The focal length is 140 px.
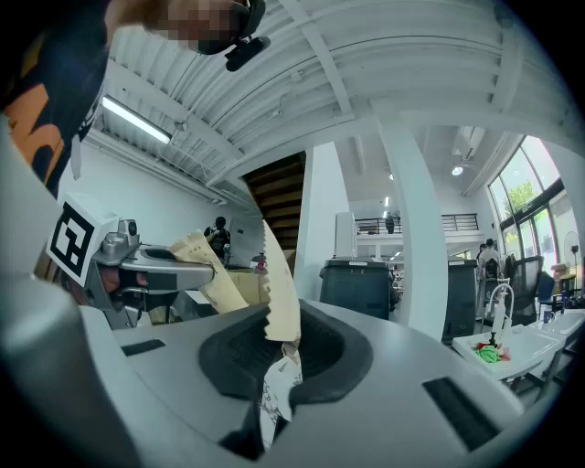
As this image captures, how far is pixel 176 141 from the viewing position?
170.5 cm

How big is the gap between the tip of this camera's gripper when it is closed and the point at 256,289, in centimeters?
108.5

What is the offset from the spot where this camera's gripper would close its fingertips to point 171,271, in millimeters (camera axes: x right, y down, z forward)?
(-119, -11, 9)

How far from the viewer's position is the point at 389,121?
858 mm

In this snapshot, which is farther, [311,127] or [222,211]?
[222,211]

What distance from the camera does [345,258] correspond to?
108.4cm

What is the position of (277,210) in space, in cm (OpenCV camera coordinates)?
(-28.1, -41.1, 278.7)

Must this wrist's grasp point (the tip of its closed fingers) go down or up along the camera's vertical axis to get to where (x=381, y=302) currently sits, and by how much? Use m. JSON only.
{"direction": "down", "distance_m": 0.472}

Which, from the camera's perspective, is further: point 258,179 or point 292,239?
point 292,239

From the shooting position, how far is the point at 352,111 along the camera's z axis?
3.512ft

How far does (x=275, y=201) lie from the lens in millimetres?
2576

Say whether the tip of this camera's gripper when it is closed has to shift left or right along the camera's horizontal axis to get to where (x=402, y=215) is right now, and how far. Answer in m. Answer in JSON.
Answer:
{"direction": "right", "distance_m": 0.771}

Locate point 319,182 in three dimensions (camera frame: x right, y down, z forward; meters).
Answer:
(0.343, -0.587, 1.601)

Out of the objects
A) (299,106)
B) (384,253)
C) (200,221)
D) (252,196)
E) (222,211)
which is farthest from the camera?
(384,253)

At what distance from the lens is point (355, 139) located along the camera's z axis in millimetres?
3646

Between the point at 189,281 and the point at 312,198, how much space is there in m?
1.342

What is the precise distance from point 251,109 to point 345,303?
88.05 inches

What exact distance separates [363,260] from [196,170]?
11.162ft

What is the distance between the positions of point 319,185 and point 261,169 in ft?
4.093

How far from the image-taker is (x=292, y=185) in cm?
221.1

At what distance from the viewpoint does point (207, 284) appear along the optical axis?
149mm

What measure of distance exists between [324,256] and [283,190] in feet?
4.593

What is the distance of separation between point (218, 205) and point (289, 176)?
7.127 feet

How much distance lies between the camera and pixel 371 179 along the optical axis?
523.7 cm

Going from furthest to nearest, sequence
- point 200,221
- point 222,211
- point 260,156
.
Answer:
point 222,211 > point 200,221 > point 260,156

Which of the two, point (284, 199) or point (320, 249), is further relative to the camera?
point (284, 199)

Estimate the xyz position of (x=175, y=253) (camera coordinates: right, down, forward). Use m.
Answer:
(-0.140, 0.028, 0.138)
